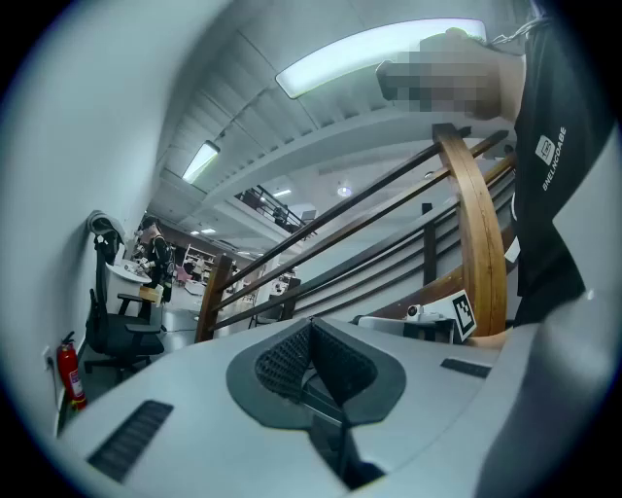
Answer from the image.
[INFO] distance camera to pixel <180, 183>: 2.4 meters.
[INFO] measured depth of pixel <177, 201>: 3.6 meters.
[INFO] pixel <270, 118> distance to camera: 1.2 meters.
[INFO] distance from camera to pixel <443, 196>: 1.8 meters.
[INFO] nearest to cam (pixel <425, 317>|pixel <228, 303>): Pixel <425, 317>.
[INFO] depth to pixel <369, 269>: 2.2 meters.
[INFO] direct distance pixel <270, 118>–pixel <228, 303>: 1.9 meters.
